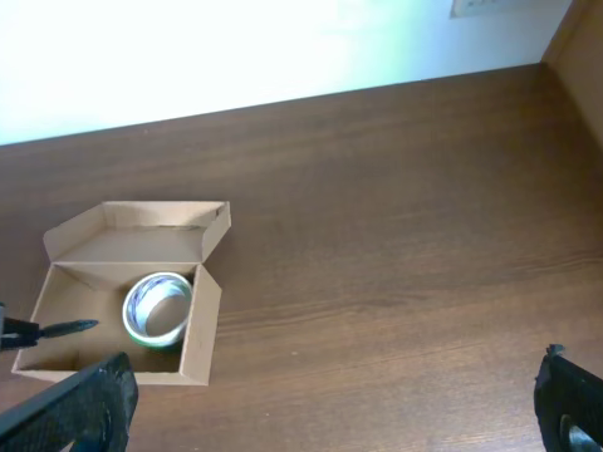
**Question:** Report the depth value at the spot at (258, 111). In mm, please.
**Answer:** Approximately 770mm

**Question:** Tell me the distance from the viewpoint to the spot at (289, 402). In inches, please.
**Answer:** Approximately 20.7in

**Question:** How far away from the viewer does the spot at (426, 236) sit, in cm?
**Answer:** Approximately 61.7cm

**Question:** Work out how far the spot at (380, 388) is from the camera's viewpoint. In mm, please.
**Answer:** Approximately 522mm

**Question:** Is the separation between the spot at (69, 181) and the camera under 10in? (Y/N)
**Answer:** N

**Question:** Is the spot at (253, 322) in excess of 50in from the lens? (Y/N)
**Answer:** N

